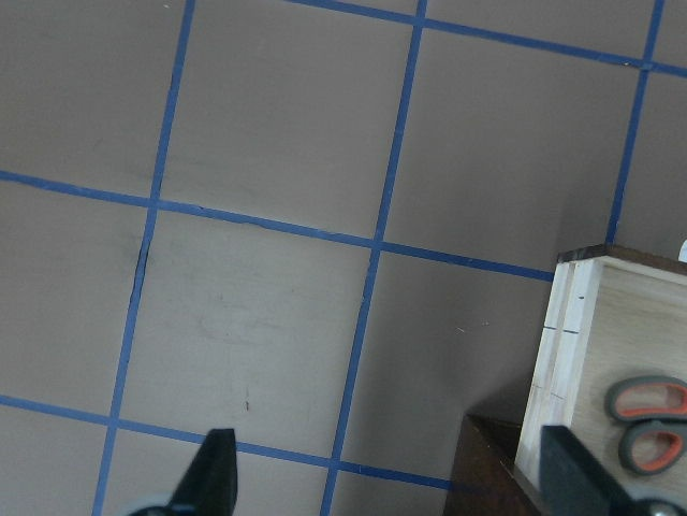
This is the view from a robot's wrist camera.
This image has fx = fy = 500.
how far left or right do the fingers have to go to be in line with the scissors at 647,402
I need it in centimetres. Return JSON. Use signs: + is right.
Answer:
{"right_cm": 23.5}
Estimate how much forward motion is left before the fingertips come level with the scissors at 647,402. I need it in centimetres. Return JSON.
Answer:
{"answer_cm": 23.8}
